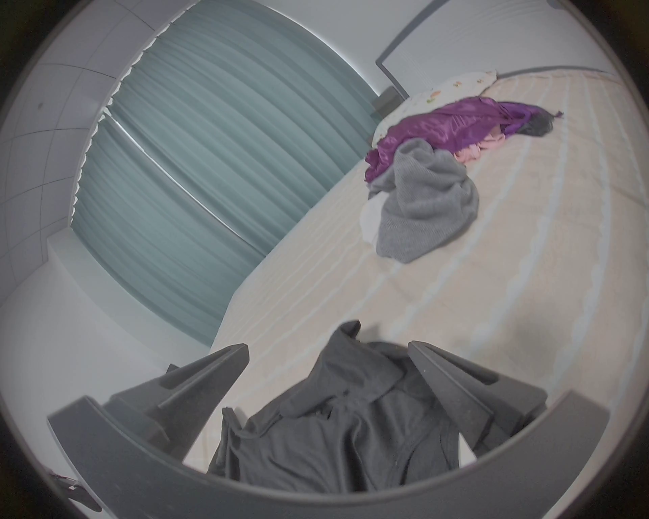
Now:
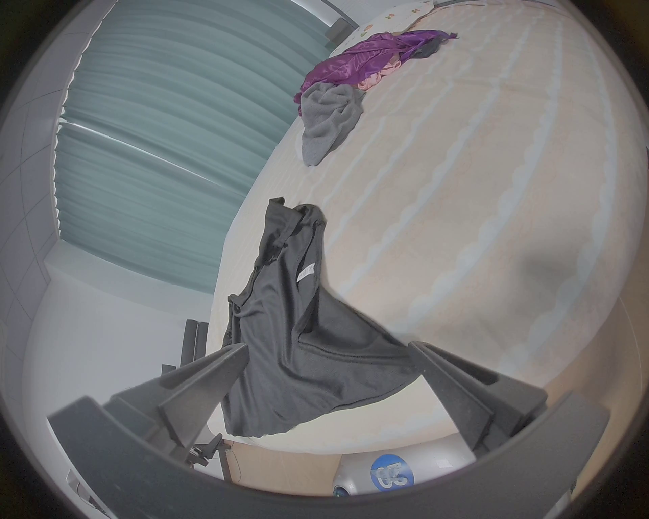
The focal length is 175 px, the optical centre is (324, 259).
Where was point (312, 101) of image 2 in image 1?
[417, 162]
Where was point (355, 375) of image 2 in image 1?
out of view
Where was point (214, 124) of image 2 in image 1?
[250, 172]
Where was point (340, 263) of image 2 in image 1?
out of view
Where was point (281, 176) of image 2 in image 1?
[325, 253]
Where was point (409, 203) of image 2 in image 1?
out of view
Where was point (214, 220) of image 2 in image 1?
[226, 271]
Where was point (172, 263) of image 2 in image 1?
[171, 301]
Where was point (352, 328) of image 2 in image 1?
out of view
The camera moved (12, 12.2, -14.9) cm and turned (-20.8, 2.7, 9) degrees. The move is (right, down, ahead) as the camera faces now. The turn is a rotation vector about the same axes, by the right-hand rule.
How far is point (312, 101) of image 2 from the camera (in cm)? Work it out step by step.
In image 1: (417, 162)
Lens distortion: too large to triangulate
Estimated depth ≈ 29.9 cm
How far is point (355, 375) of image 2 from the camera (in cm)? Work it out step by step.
In image 1: out of view, so can't triangulate
Estimated depth ≈ 14.4 cm
